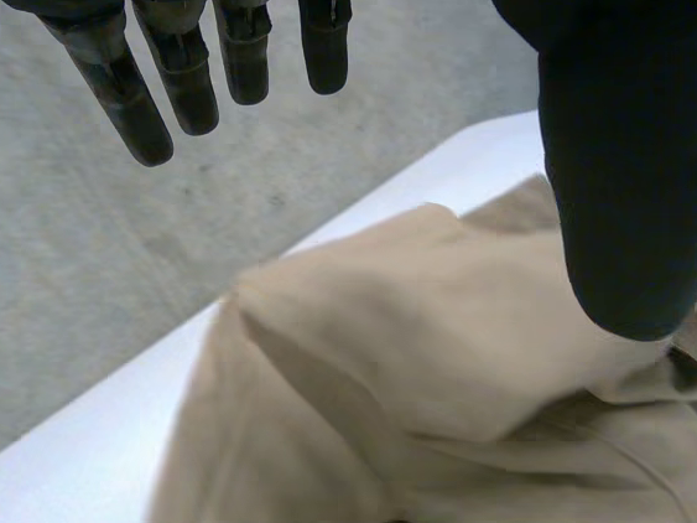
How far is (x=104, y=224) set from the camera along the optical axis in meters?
0.617

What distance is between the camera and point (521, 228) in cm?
40.2

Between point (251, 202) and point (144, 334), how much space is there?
24.1 cm

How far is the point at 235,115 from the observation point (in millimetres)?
703

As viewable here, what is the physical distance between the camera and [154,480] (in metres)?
0.433

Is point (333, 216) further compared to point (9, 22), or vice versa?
point (333, 216)

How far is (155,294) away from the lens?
659mm

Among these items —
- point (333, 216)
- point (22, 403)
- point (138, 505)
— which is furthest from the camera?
point (333, 216)

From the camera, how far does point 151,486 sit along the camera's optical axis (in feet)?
1.404

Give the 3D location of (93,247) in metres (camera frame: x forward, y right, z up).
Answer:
(0.612, -0.326, 0.018)

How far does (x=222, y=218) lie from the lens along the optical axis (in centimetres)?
70.4

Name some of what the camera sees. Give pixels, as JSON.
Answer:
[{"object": "shorts", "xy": [436, 436]}]

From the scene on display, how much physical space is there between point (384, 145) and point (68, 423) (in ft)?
2.072

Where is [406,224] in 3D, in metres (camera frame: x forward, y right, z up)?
(0.343, 0.041, 0.026)

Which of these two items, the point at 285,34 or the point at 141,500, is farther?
the point at 285,34

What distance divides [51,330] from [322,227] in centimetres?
40.6

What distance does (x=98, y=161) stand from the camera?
60.7 cm

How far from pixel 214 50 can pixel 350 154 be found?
0.266m
